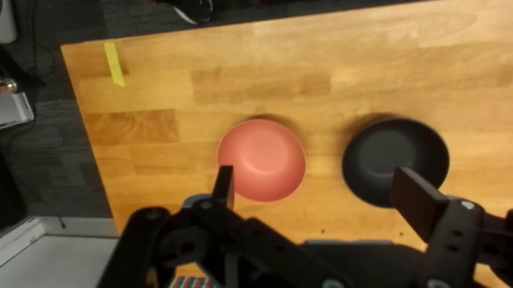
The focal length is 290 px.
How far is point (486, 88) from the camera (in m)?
0.502
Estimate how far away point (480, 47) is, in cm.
48.2
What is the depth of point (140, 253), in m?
0.088
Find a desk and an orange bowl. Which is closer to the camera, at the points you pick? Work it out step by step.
Desk: pixel (320, 101), depth ≈ 56.3 cm
Orange bowl: pixel (262, 156), depth ≈ 62.3 cm
Compare the depths: 56.3 < 62.3
Closer: desk
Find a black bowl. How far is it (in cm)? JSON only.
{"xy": [386, 152], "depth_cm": 56.5}
